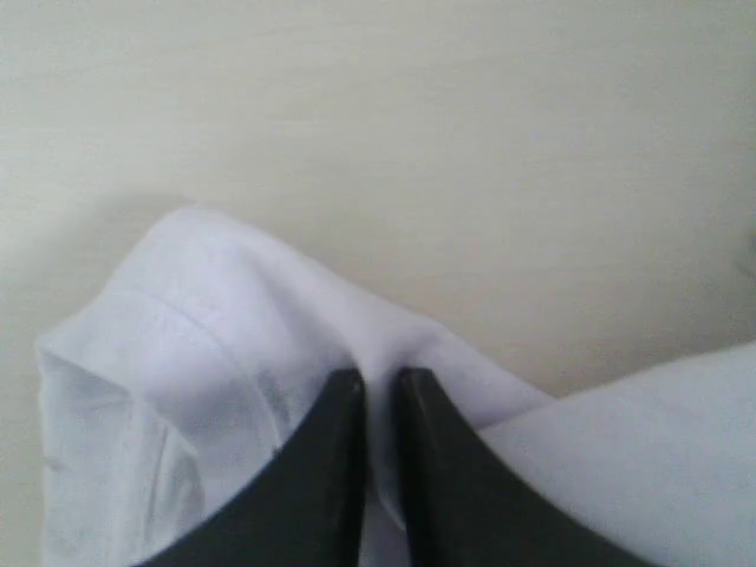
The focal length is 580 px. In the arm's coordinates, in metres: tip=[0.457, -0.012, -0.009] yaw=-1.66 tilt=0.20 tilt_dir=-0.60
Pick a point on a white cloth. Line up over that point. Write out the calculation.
White cloth: at (182, 377)
Spot straight below the gripper: (383, 411)
Error right in the image ≈ -0.041 m
Error up in the image ≈ 0.006 m
Image right, in the arm's axes = (cos(yaw), sin(yaw)) = (cos(-1.66), sin(-1.66)) = (-0.089, -0.996)
Image up, in the arm's axes = (-sin(yaw), cos(yaw)) = (0.996, -0.089)
Move = error right * image right + error up * image up = -0.041 * (-0.089, -0.996) + 0.006 * (0.996, -0.089) = (0.010, 0.040) m
Goal = tip + move = (0.457, -0.012) + (0.010, 0.040) = (0.467, 0.028) m
Length of the move = sqrt(0.010^2 + 0.040^2) = 0.041 m
Lined up before moving (within 0.02 m)? 0.041 >= 0.02, so no
